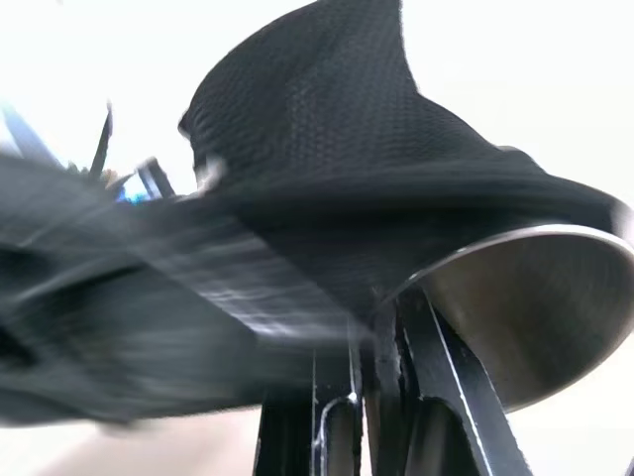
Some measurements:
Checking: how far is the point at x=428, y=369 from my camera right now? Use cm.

That's 6.2 centimeters.

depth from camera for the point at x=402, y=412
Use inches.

Estimated at 2.5 inches.

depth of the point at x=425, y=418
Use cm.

About 6.0 centimeters from the camera.

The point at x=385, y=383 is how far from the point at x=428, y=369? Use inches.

Straight line: 0.3 inches.

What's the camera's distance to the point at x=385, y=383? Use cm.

It's 6.7 centimeters away.

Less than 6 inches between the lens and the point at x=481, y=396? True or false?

True.

